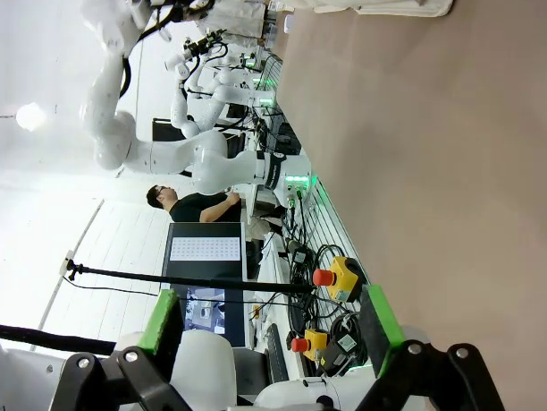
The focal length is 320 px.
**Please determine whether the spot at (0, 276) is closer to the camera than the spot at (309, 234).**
No.

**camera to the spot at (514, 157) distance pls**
19.5 cm.

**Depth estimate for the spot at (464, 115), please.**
25.2 cm.

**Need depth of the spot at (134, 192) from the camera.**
444.0 cm.

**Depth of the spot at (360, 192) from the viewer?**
44.7 cm.

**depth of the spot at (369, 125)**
43.6 cm.

